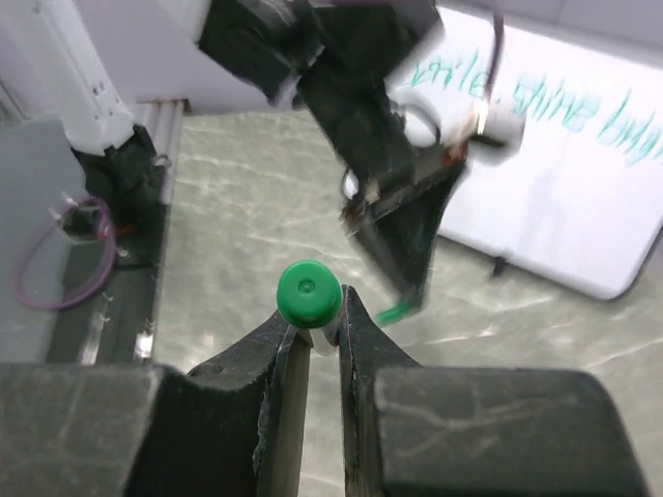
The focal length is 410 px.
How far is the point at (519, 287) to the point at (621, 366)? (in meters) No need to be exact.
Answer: 0.15
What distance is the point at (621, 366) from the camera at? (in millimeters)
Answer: 503
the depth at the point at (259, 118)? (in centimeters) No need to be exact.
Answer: 78
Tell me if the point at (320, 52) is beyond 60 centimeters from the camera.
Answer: No
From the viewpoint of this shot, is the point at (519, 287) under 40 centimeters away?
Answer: No
